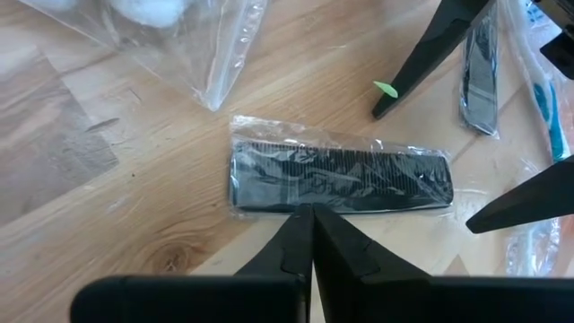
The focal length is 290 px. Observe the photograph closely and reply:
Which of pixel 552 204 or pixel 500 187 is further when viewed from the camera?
pixel 500 187

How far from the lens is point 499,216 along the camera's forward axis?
127 mm

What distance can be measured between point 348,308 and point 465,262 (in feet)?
0.450

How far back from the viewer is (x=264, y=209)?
0.381 ft

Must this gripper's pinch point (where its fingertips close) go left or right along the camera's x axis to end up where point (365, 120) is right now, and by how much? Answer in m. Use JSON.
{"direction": "right", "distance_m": 0.028}

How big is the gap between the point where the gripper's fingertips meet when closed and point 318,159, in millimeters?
30

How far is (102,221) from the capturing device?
0.301 feet

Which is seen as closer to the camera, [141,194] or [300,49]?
[141,194]

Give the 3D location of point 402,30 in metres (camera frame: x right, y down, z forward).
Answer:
(0.065, -0.077, 0.165)

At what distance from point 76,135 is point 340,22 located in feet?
0.407

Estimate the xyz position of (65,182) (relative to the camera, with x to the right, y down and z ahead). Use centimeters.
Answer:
(-6.9, 0.6, 8.9)

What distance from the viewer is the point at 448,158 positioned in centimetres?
17.0

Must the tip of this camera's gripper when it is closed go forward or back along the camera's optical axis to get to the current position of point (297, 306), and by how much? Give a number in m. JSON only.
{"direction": "back", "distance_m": 0.075}

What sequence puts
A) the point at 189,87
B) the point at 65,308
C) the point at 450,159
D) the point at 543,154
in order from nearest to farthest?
the point at 65,308, the point at 189,87, the point at 450,159, the point at 543,154

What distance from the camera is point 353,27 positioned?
0.149m

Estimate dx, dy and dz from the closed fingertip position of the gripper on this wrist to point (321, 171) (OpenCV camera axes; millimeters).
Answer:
(4, -16, 20)

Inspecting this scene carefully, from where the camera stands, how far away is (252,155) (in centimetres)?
11.7

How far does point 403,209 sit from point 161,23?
135 mm

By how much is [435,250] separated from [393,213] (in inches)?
1.42

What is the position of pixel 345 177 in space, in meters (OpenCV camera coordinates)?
(0.026, 0.006, 0.135)

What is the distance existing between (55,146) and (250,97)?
2.67 inches

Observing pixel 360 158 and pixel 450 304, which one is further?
pixel 360 158

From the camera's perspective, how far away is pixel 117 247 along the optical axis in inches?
3.65

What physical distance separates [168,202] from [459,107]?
17.5cm

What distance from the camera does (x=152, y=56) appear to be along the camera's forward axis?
0.341 feet

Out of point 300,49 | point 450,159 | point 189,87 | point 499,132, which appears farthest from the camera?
point 499,132

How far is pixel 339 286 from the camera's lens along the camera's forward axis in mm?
70
